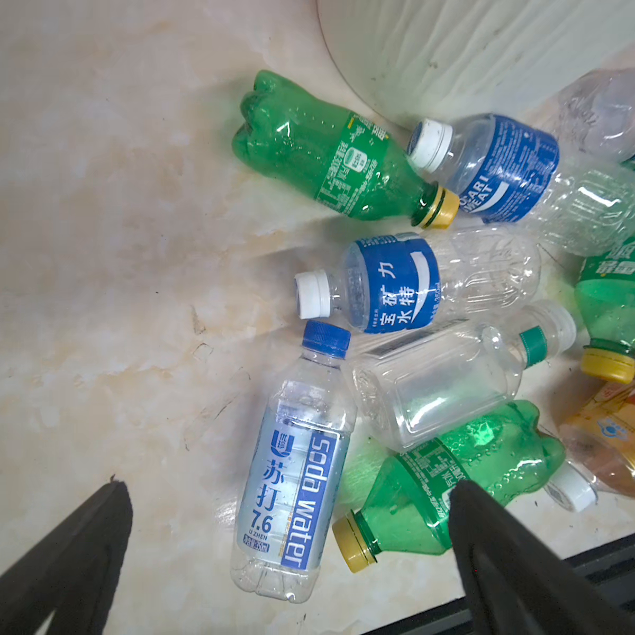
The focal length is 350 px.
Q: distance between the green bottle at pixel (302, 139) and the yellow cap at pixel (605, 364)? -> Around 26.5cm.
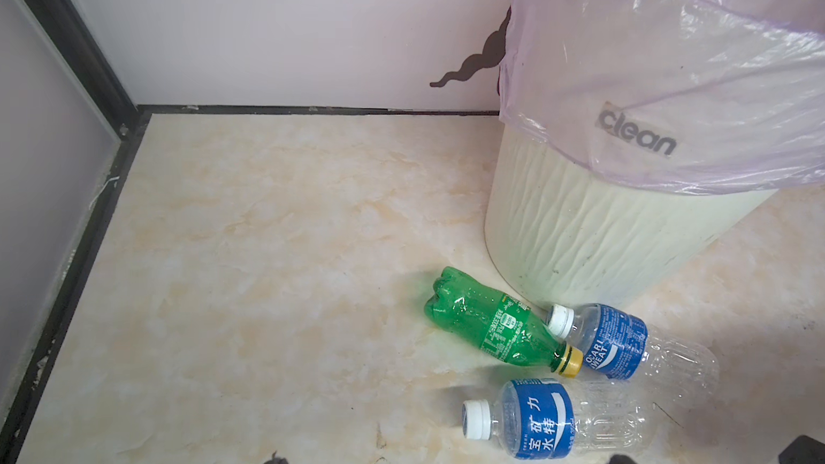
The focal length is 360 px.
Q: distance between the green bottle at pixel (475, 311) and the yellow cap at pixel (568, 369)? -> Around 10.2cm.
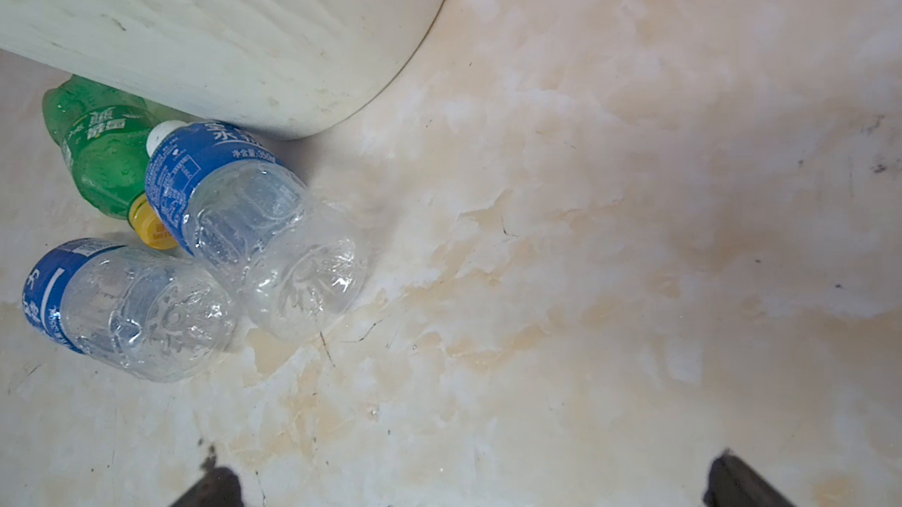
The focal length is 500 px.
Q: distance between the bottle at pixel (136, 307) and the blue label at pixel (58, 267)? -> Around 7.2cm.
